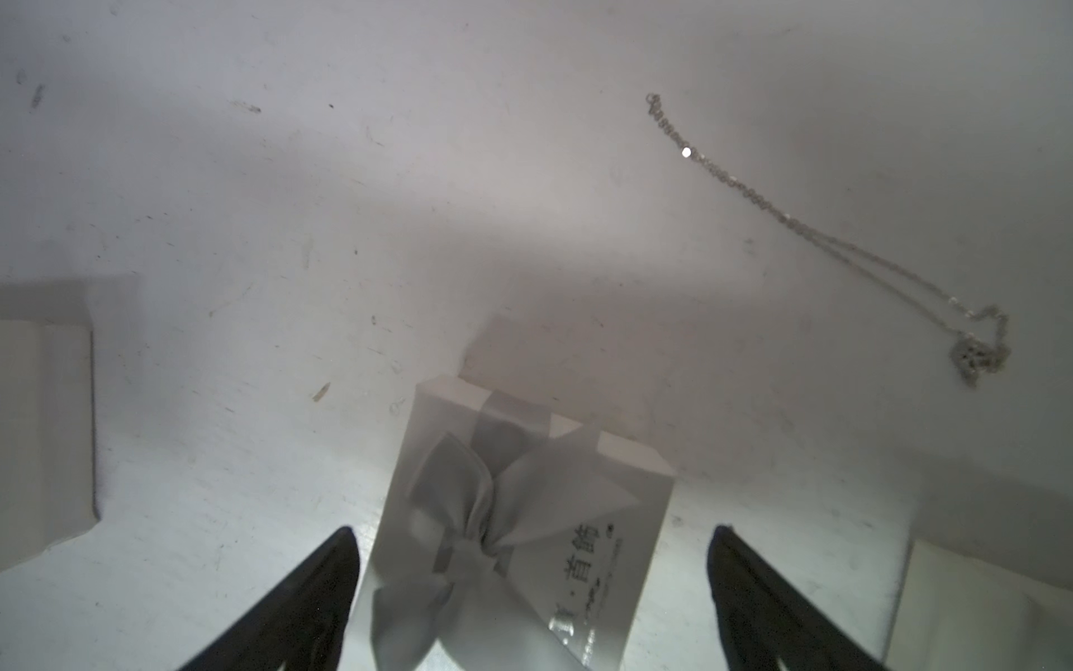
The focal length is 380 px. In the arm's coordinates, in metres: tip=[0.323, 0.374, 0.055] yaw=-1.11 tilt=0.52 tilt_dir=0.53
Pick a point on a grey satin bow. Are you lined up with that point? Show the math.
Grey satin bow: pixel (522, 522)
Where the gripper would land: (536, 537)
Gap right in the picture ≈ -0.004 m
Gap up in the picture ≈ 0.004 m
Picture right, in the arm's axes = (cos(yaw), sin(yaw)) = (cos(-1.11), sin(-1.11)) = (0.445, -0.896)
Picture up, in the arm's axes = (-sin(yaw), cos(yaw)) = (0.896, 0.445)
Move = gap right × picture right + gap up × picture up = -0.004 × (0.445, -0.896) + 0.004 × (0.896, 0.445) = (0.002, 0.005) m
New position = tip + move = (0.323, 0.374) + (0.002, 0.005) = (0.325, 0.379) m
Length of the move = √(0.002² + 0.005²) = 0.005 m
Lined up (within 0.02 m)? 0.005 < 0.02, so yes
